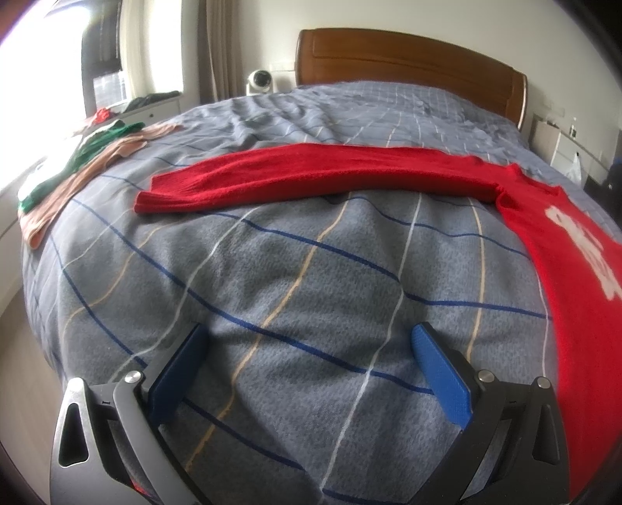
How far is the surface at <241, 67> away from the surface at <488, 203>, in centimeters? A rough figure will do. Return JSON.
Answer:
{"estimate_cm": 246}
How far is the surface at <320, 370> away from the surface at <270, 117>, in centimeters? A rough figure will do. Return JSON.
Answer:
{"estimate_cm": 42}
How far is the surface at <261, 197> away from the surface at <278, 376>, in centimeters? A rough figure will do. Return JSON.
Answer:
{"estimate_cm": 11}
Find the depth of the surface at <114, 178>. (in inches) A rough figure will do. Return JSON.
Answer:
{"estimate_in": 8}
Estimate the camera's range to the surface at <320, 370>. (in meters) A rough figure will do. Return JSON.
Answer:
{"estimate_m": 0.08}
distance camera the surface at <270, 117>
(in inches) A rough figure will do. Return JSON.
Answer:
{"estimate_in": 15}
